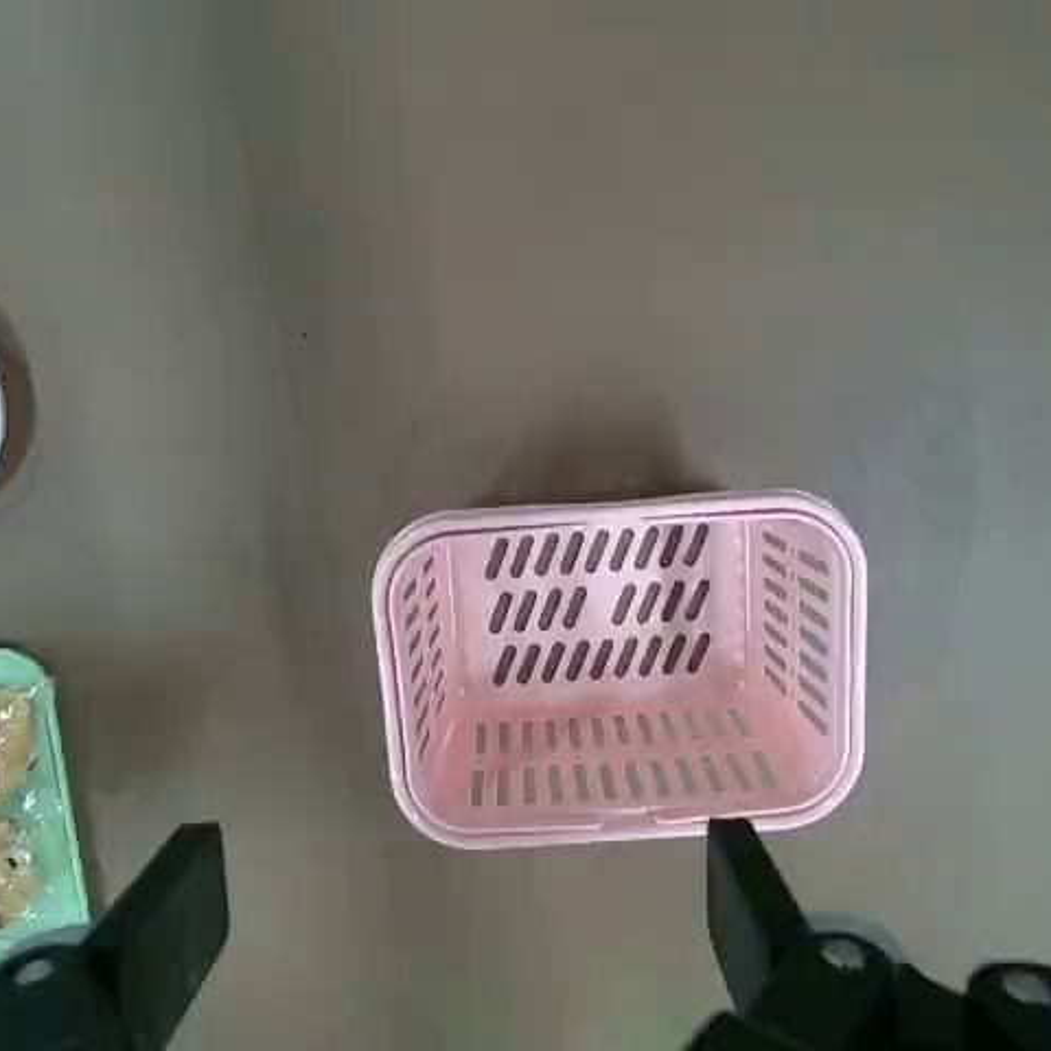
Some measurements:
> Estimate the basket at column 607, row 668's real width, not how big it looks in the image. I need it in millimetres.
269
> Along the viewing direction, how far away is the basket at column 607, row 668, in millimetres?
627
